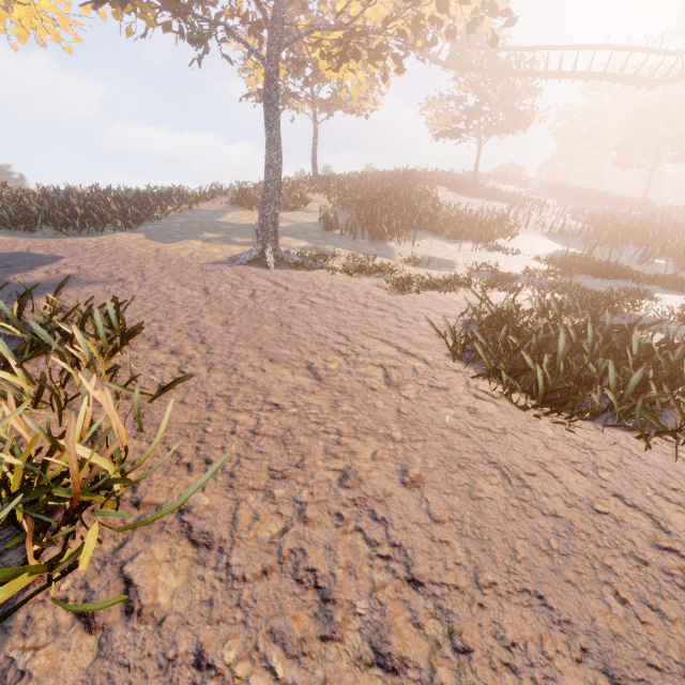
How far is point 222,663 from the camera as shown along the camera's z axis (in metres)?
2.22

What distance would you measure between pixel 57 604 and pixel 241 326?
5.34 meters

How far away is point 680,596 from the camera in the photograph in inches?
116

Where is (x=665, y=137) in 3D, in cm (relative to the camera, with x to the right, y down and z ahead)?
(3342, -2123, 3547)

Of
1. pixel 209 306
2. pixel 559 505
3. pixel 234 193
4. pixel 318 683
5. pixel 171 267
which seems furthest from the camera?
pixel 234 193

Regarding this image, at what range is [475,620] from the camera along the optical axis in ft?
8.61

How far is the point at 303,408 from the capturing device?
4.65m

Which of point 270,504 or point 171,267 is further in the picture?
point 171,267

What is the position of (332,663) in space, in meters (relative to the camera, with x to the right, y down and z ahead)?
(-0.07, 2.16, 2.30)

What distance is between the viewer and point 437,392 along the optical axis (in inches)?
212

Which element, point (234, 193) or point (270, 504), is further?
point (234, 193)

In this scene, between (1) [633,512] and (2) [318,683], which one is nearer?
(2) [318,683]

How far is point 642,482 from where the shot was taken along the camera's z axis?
13.1 ft

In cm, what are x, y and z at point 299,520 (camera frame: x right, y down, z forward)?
(-39, 162, 311)

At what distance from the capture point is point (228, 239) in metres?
15.1

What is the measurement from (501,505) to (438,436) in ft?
3.50

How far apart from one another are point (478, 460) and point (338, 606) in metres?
2.28

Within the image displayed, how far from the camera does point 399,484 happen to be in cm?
362

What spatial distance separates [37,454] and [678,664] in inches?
220

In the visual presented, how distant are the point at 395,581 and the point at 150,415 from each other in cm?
331

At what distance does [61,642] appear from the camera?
2.18 metres

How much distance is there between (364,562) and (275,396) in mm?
2516

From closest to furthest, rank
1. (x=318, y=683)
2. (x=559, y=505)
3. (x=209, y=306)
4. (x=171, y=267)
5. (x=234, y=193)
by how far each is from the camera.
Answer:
(x=318, y=683)
(x=559, y=505)
(x=209, y=306)
(x=171, y=267)
(x=234, y=193)
